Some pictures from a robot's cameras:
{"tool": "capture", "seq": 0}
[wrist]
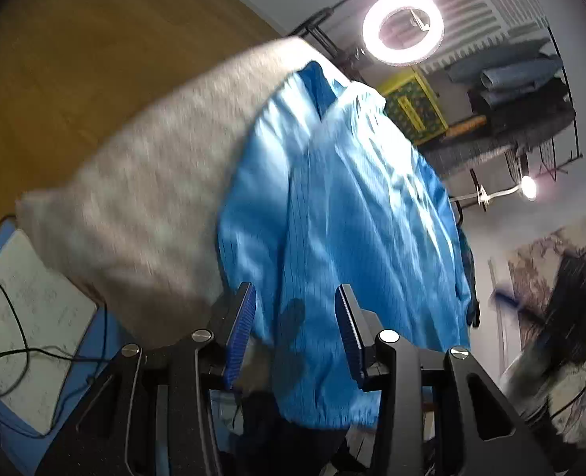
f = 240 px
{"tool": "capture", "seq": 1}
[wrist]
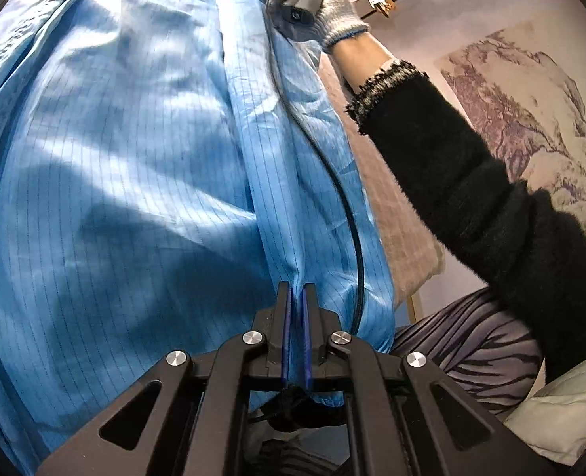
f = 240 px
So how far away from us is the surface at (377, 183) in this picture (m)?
0.335 m.

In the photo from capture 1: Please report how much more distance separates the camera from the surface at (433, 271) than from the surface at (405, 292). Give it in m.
0.144 m.

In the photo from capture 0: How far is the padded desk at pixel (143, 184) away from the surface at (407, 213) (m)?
0.420 m.

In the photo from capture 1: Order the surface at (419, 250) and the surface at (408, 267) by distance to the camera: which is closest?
The surface at (408, 267).

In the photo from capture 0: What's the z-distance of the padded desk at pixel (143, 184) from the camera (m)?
0.145 m.

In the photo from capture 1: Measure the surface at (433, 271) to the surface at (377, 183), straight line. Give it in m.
0.248 m.

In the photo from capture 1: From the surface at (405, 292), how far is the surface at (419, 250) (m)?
0.140 m.

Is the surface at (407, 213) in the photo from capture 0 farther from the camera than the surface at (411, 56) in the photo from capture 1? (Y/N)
N.

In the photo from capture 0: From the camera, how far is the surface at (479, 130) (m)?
0.848 m.

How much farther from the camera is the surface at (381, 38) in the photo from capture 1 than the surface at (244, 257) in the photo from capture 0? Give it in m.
0.975 m.

